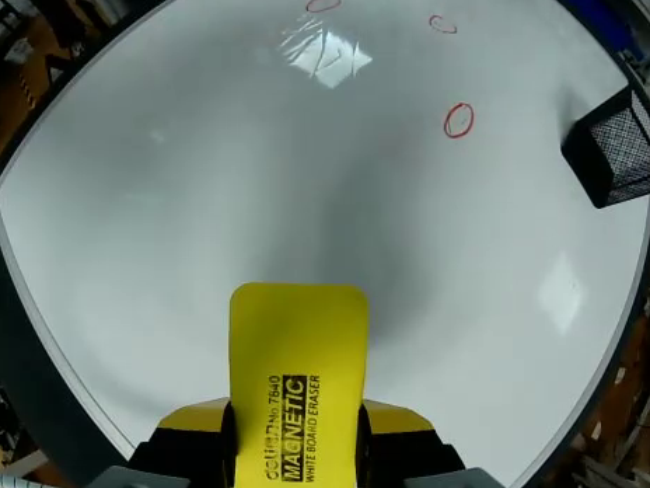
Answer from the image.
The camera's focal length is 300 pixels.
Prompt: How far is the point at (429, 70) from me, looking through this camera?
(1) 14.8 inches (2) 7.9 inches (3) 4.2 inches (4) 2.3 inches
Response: 2

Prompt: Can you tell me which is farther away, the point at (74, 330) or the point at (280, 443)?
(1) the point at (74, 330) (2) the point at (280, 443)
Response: 1

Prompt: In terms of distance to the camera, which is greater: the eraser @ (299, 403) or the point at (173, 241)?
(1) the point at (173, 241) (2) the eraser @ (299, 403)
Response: 1

